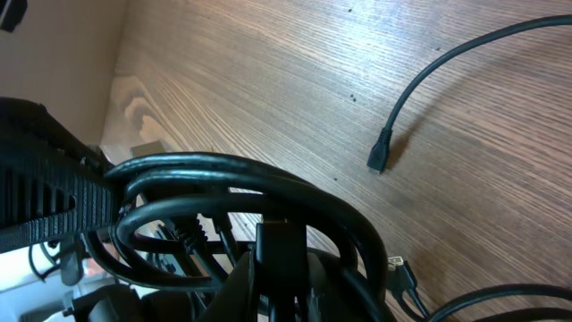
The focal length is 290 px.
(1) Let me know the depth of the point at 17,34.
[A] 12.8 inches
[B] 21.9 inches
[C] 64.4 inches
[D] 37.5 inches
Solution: [B]
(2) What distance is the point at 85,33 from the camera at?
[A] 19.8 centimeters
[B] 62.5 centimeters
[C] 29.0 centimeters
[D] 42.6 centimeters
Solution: [B]
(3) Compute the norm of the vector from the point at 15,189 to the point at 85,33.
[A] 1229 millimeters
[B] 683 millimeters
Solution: [B]
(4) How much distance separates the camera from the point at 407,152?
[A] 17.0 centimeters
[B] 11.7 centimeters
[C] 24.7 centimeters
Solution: [C]
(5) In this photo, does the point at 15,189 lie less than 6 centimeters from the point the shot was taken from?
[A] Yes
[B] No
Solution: [B]
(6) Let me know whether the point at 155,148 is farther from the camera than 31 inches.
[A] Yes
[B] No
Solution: [B]
